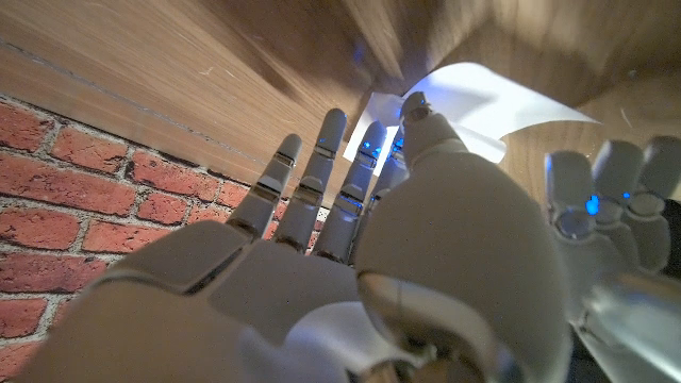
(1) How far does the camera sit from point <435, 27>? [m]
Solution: Seen from the camera, point <435, 27> lies at a depth of 0.099 m.
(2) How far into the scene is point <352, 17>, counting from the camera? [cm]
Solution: Measured from the camera, point <352, 17> is 10.3 cm away.
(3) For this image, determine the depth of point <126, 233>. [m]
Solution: In this image, the depth of point <126, 233> is roughly 0.471 m.
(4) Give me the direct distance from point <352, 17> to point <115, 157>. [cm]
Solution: The estimated distance from point <115, 157> to point <352, 17> is 55.9 cm.
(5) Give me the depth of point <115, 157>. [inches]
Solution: The range from the camera to point <115, 157> is 17.7 in.
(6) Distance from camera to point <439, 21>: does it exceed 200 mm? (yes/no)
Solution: no
